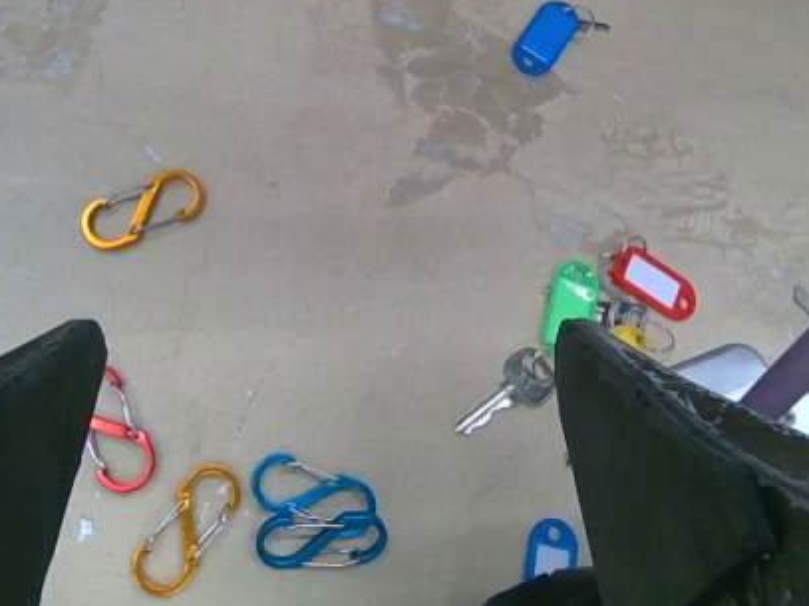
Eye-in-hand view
Q1. To slide the silver key at pixel <529, 378> to the horizontal centre of the photo, which way should it move, right or left?
A1. left

Q2. Taking min over x of the image's centre point and the blue-tagged key at pixel <555, 22>, which would be picked, the object or the centre?
A2. the centre

Q3. Is the blue-tagged key at pixel <555, 22>'s pixel x-coordinate less than half the image width?
A3. no

